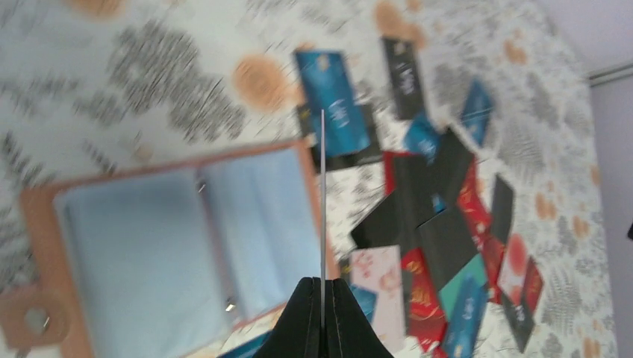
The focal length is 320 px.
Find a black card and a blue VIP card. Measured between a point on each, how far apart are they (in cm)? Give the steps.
Black card: at (398, 48), depth ≈ 32.5 cm
Blue VIP card: at (328, 91), depth ≈ 26.1 cm
Offset in the image plane ≈ 9.5 cm
Depth offset = 32.5 - 26.1 = 6.4 cm
Total distance = √(offset in the image plane² + depth offset²) = √(9.5² + 6.4²) = 11.5 cm
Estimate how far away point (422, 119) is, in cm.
33.2
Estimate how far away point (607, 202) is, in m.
0.69
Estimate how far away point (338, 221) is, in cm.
25.0
